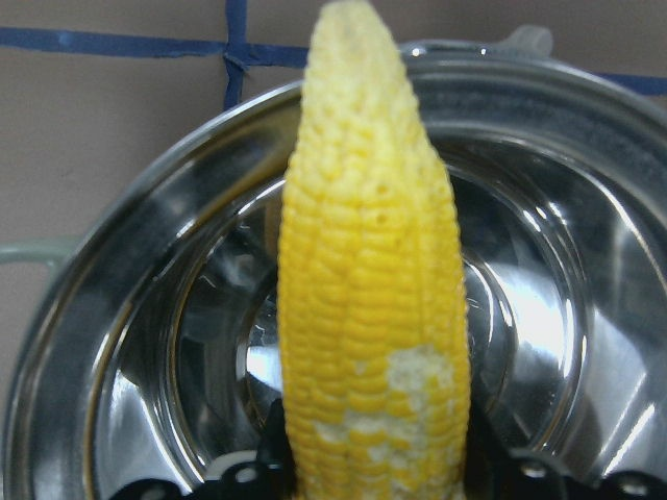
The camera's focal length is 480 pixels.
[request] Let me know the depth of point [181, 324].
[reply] 20.2 centimeters.
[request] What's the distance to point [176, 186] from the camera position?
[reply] 12.0 centimeters.
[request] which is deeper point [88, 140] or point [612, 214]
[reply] Point [88, 140].
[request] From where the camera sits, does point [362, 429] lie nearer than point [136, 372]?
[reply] Yes.
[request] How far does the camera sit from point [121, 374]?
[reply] 15.6 centimeters.
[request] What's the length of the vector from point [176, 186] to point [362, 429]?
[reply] 7.4 centimeters.
